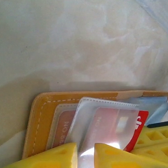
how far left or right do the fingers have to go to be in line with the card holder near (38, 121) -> Something like 19 mm to the left.
